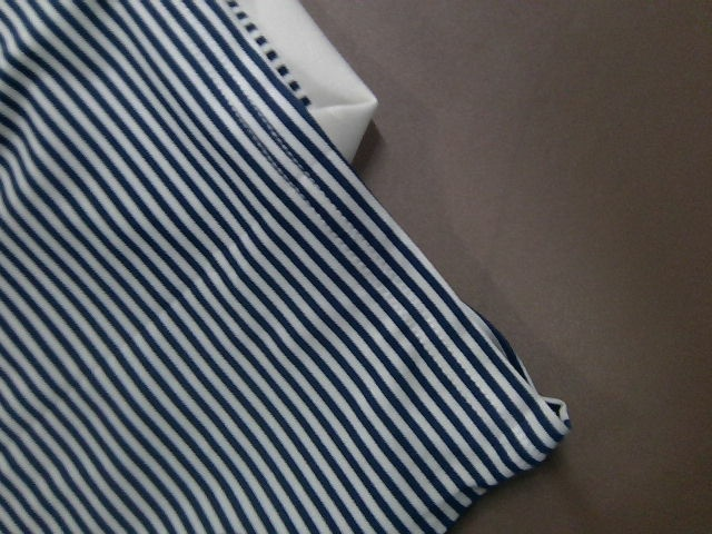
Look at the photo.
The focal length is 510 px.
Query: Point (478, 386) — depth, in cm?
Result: 18.1
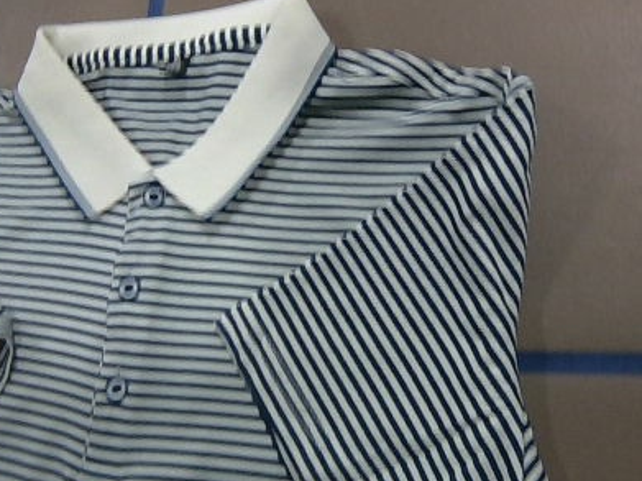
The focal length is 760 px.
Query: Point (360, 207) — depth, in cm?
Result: 37.2
